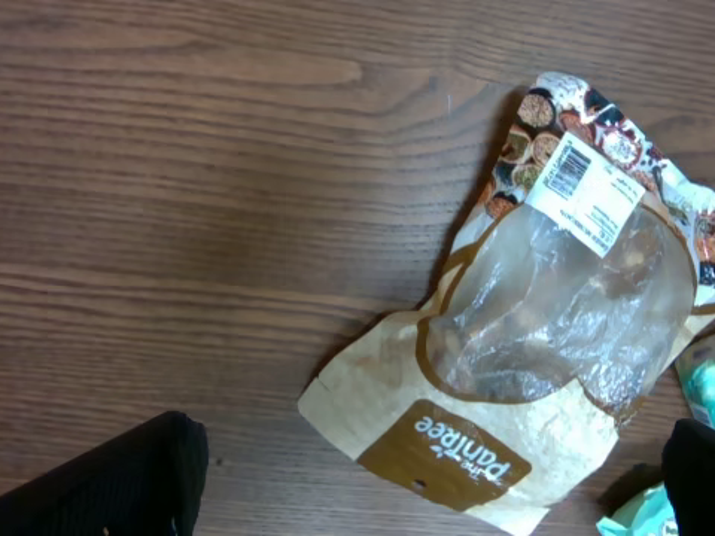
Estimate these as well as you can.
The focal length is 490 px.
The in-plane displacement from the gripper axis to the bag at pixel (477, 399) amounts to 2 cm to the right and 8 cm down.
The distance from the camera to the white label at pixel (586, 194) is 22 cm.
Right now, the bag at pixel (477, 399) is 13 cm from the gripper tips.
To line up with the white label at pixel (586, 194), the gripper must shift right.
